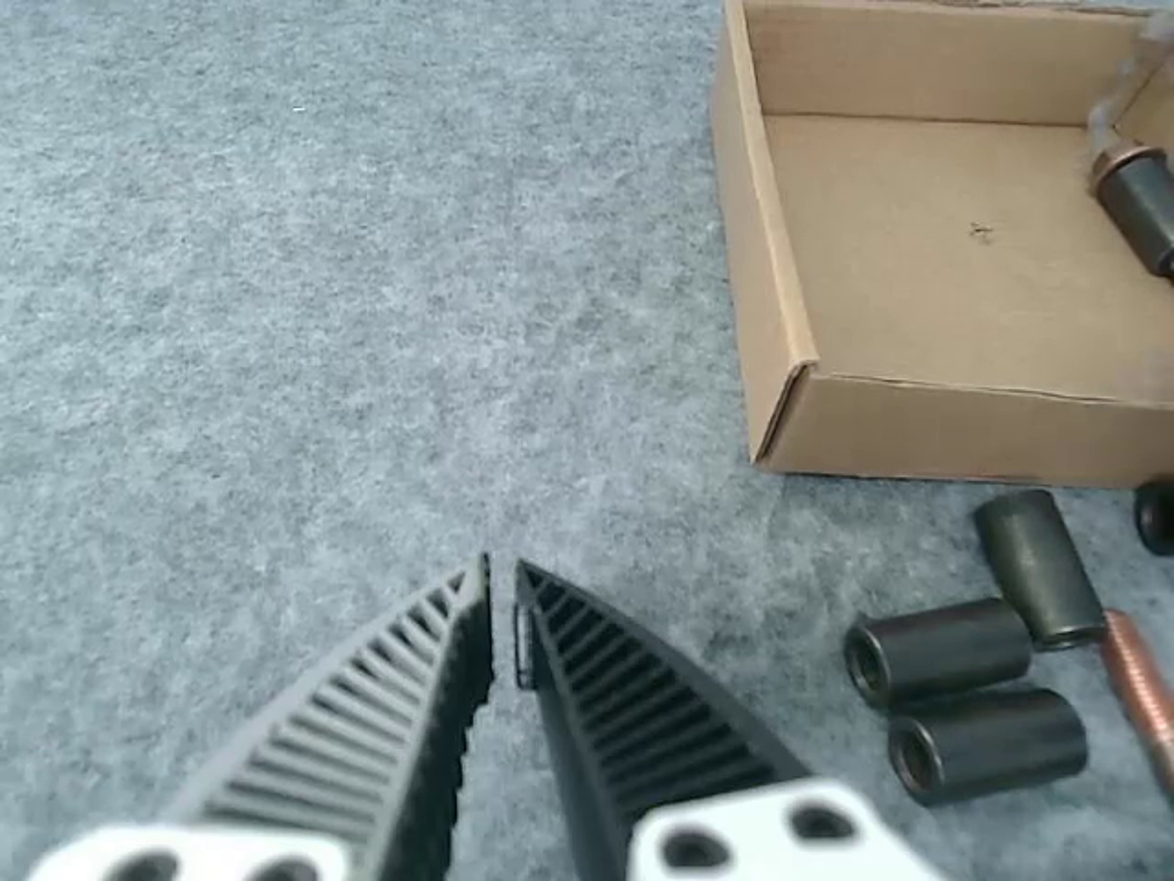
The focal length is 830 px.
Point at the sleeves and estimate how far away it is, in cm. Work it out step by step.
Pixel: (938, 652)
Opposite edges: (932, 610), (945, 693)
Apparent span = √((945 − 932)² + (693 − 610)²) = 84 px
Actual span ≈ 1.7 cm
Depth = focal length × actual span / apparent span = 830 × 1.7 / 84 = 16.8 cm
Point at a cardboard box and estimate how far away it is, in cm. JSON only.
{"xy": [952, 432], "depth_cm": 19.8}
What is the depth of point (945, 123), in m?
0.31
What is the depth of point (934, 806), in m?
0.17
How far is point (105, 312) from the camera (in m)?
0.25
